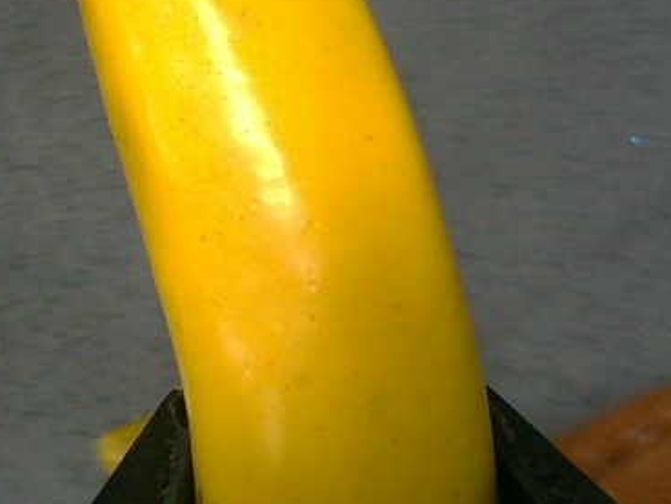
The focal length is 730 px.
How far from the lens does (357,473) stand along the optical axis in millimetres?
70

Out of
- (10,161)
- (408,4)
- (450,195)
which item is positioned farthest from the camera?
(408,4)

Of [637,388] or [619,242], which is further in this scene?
[619,242]

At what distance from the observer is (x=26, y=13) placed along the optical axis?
25.2 cm

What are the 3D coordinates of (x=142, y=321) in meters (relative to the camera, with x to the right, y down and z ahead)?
(-0.059, 0.021, 0.217)

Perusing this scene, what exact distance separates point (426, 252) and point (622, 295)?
0.19 metres

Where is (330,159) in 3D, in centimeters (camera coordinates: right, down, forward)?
(-0.1, -1.0, 7.6)

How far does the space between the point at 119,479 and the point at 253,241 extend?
3.0 cm

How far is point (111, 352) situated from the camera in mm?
211

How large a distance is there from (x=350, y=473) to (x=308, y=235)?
0.077ft

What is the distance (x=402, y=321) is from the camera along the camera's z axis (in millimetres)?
75

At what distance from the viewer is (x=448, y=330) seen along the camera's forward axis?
0.08 metres

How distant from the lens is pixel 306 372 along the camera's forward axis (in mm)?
71

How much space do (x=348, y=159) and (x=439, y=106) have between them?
20.7 cm

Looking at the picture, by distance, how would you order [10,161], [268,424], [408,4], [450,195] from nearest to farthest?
[268,424]
[10,161]
[450,195]
[408,4]

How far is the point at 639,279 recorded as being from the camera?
0.835ft

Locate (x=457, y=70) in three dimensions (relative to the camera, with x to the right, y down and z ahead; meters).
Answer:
(0.046, -0.070, 0.284)

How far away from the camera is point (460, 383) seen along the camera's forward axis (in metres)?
0.08

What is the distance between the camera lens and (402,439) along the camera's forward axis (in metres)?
0.07

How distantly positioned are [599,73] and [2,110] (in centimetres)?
22.7

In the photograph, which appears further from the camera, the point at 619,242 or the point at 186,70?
the point at 619,242

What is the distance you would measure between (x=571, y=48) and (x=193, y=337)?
26.6 cm

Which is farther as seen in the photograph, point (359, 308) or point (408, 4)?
point (408, 4)
